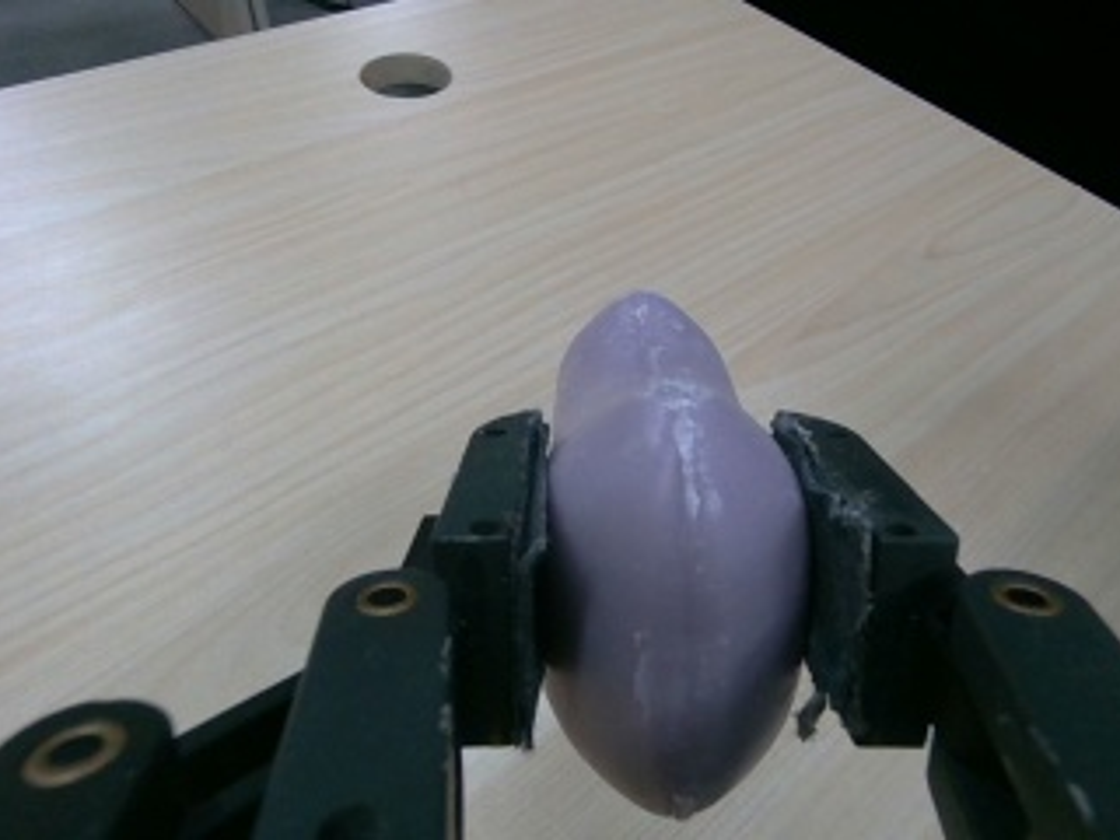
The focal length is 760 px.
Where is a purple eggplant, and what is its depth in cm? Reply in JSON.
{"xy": [677, 568], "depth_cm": 7.4}
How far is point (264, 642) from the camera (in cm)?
21.2
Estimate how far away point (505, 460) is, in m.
0.091
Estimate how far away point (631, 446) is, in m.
0.083
